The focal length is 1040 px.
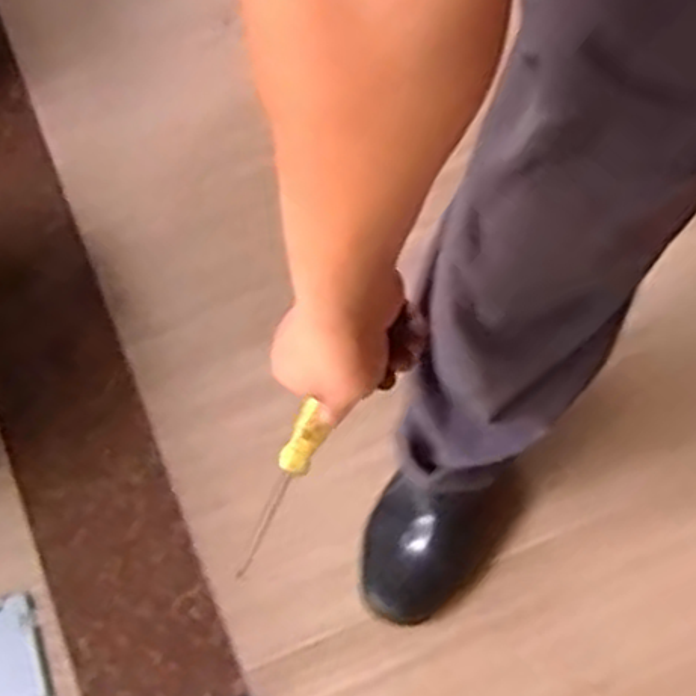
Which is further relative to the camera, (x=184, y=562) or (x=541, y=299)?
(x=184, y=562)

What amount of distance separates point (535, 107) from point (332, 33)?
0.24 meters

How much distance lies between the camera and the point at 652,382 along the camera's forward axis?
1.14 m

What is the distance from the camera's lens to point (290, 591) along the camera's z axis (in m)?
1.04

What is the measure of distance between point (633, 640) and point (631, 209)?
576 mm

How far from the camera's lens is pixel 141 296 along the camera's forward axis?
1.21 m

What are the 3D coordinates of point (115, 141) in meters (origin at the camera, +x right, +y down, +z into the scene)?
(-0.292, -0.260, 1.316)

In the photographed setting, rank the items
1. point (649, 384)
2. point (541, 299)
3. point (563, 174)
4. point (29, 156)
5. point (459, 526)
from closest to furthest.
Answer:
point (563, 174), point (541, 299), point (459, 526), point (649, 384), point (29, 156)

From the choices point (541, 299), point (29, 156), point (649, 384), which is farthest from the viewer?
point (29, 156)

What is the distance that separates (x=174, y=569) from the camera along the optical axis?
106.2cm

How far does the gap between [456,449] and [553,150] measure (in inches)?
14.18

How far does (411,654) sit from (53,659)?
1.161 feet

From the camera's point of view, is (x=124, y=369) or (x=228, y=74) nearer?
(x=124, y=369)

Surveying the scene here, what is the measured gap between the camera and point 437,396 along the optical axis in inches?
33.96

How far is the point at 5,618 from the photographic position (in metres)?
1.04

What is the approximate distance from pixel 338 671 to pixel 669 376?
0.48 meters

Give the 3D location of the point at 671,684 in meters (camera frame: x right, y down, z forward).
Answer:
(0.318, 0.331, 1.010)

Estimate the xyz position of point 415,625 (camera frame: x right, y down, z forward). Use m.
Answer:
(0.068, 0.276, 1.026)

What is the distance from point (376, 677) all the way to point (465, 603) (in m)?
0.12

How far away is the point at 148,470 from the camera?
1112mm

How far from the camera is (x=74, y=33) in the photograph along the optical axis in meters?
1.42

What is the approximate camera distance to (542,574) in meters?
1.04

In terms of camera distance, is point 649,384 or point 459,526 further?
point 649,384
